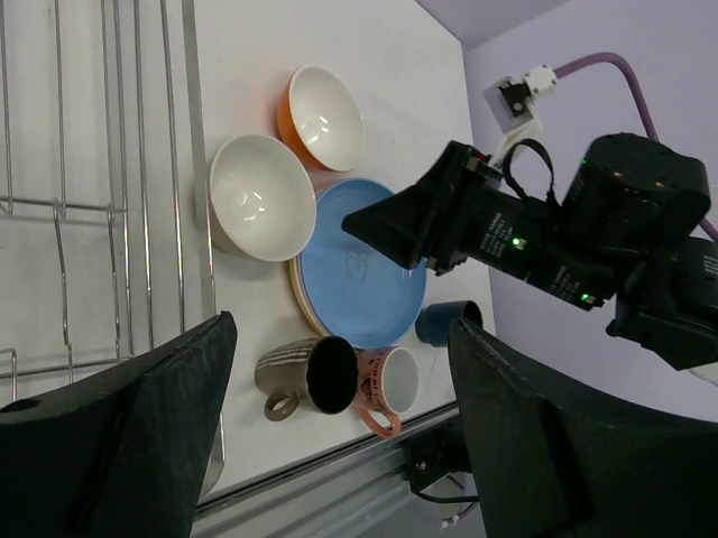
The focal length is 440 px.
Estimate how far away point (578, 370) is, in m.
0.789
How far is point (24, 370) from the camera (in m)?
0.285
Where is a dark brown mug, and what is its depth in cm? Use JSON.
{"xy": [328, 359], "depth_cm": 40.8}
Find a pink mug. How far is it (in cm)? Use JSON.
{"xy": [387, 391], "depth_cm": 46.8}
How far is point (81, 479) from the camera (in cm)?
6.9
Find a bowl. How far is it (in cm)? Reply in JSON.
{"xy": [263, 204], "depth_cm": 45.5}
